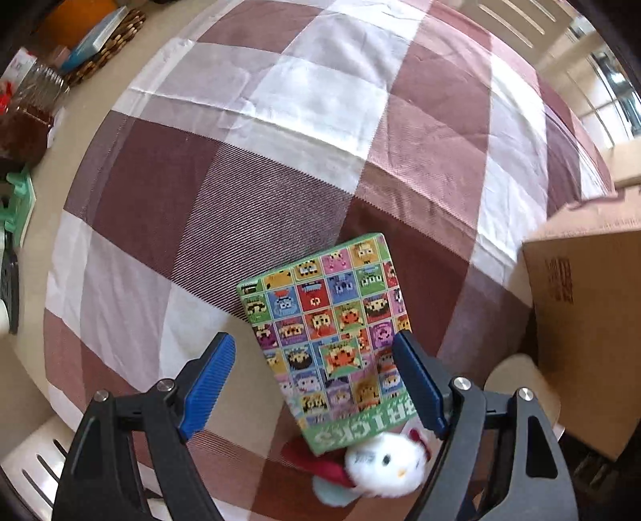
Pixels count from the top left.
From where this photo was taken, how far away is pixel (473, 173)? Answer: ~16.4 centimetres.
closest to cam between pixel (234, 212) and pixel (388, 406)? Answer: Pixel (388, 406).
Distance of pixel (461, 148) from the lens? Answer: ~16.4 centimetres.
depth of pixel (423, 218) Answer: ~16.2 centimetres.
